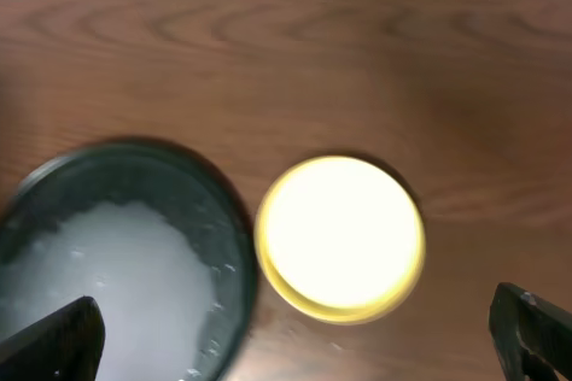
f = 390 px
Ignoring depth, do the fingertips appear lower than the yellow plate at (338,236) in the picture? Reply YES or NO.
YES.
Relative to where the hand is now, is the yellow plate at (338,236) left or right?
The yellow plate at (338,236)? right.
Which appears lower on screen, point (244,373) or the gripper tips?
Point (244,373) is lower in the frame.
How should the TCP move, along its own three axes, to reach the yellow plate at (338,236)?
Go 6.2 centimetres to the right, 18.8 centimetres down and 33.0 centimetres forward.
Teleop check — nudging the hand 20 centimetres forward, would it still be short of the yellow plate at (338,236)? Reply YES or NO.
YES
